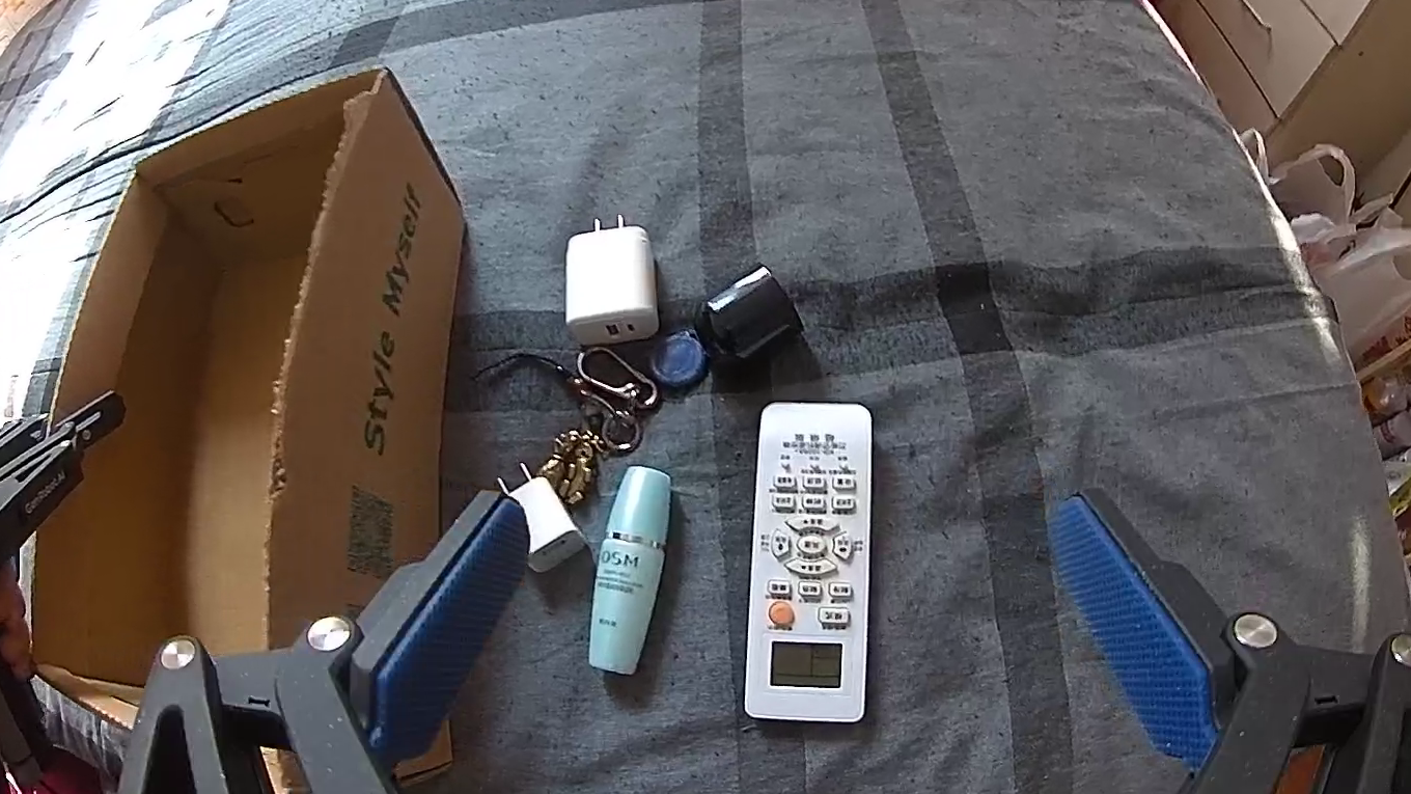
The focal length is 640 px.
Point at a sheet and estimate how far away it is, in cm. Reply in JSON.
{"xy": [912, 109], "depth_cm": 37.4}
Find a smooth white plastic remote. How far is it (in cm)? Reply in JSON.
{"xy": [810, 562], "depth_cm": 24.0}
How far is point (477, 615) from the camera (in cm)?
8.7
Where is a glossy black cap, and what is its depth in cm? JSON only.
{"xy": [749, 308], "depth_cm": 27.5}
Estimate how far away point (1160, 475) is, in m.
0.26
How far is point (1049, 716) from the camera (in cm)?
21.6
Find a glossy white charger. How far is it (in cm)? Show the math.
Pixel: (608, 286)
Edges: (606, 228), (614, 343)
Size in pixels = √((614 − 606)² + (343 − 228)²) = 115 px
True size ≈ 5.7 cm
Depth = focal length × true size / size in pixels = 640 × 5.7 / 115 = 31.7 cm
